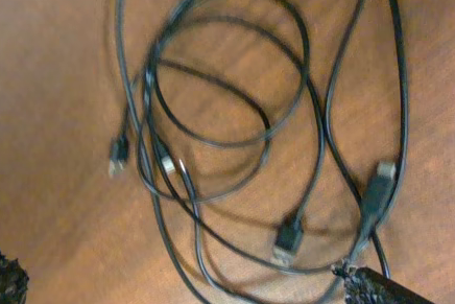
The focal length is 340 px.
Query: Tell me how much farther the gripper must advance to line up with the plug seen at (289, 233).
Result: 10.0 cm
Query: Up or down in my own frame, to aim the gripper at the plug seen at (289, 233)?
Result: down
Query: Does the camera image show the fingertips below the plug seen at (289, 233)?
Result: yes
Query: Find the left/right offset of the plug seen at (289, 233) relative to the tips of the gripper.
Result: right: 6.1 cm
